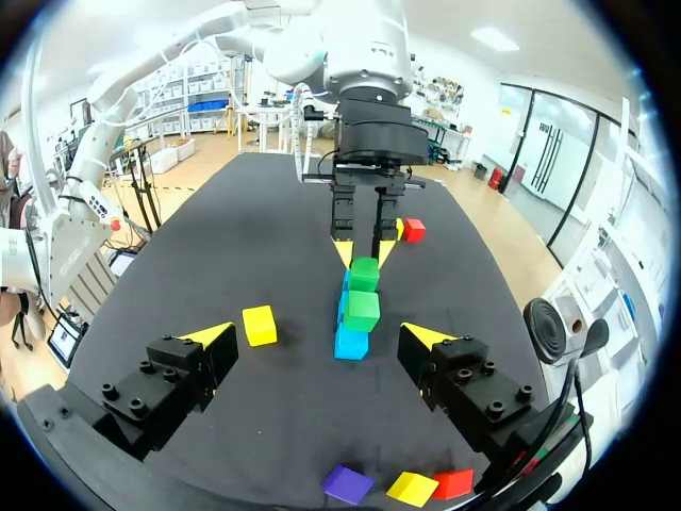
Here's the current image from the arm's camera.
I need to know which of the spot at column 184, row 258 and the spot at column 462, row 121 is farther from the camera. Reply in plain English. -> I think the spot at column 462, row 121.
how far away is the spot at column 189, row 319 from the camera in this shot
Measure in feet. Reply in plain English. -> 0.7 feet from the camera.
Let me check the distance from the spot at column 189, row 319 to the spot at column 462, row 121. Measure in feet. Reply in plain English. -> 16.8 feet or so.
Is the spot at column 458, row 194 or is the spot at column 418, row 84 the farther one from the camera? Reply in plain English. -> The spot at column 418, row 84 sits farther back.
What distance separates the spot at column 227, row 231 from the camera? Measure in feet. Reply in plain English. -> Around 1.2 feet.
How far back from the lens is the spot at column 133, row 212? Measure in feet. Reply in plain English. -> Close to 5.0 feet.
